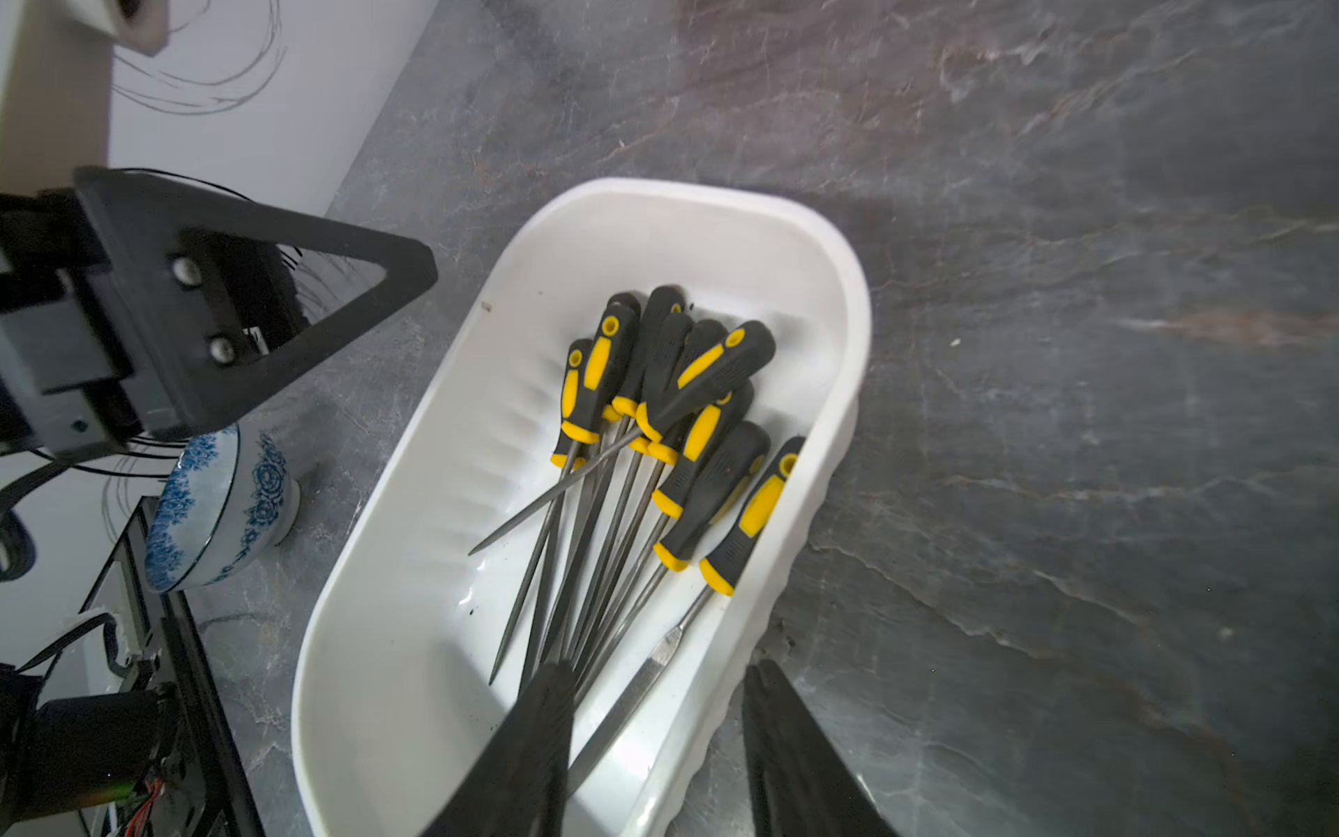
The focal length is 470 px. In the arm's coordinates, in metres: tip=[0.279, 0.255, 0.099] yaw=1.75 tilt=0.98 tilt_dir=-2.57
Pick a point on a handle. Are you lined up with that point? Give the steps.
Handle: at (722, 565)
Where the gripper would land, going straight down: (709, 675)
Error right in the picture ≈ -0.014 m, after correcting for the viewing angle (in raw pixels, the point is right of the landing spot)
Error up in the picture ≈ 0.030 m
Picture right, in the arm's axes = (cos(yaw), sin(yaw)) = (cos(1.75), sin(1.75)) = (-0.178, 0.984)
Picture up, in the arm's axes = (-sin(yaw), cos(yaw)) = (-0.984, -0.178)
Move = error right · picture right + error up · picture up = -0.014 · (-0.178, 0.984) + 0.030 · (-0.984, -0.178) = (-0.027, -0.019) m
Goal = tip + move = (0.279, 0.255) + (-0.027, -0.019) = (0.252, 0.236) m
Distance to move = √((-0.027)² + (-0.019)²) = 0.033 m
Lined up (within 0.02 m)? 0.033 ≥ 0.02, so no
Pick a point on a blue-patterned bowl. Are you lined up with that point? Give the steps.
Blue-patterned bowl: at (230, 492)
Where the gripper would land, going straight down: (709, 675)
Error right in the picture ≈ -0.329 m
Error up in the picture ≈ 0.084 m
Picture right, in the arm's axes = (cos(yaw), sin(yaw)) = (cos(1.75), sin(1.75)) = (-0.178, 0.984)
Picture up, in the arm's axes = (-sin(yaw), cos(yaw)) = (-0.984, -0.178)
Move = error right · picture right + error up · picture up = -0.329 · (-0.178, 0.984) + 0.084 · (-0.984, -0.178) = (-0.024, -0.339) m
Goal = tip + move = (0.279, 0.255) + (-0.024, -0.339) = (0.255, -0.084) m
Distance to move = √((-0.024)² + (-0.339)²) = 0.340 m
Lined up (within 0.02 m)? 0.340 ≥ 0.02, so no
